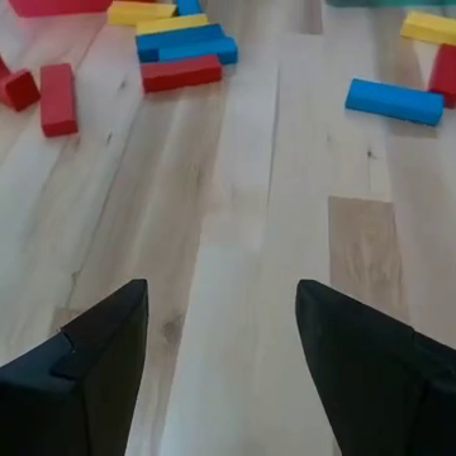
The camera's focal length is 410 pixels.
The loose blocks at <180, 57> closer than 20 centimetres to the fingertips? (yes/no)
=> No.
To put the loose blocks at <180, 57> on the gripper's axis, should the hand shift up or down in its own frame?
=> Up.
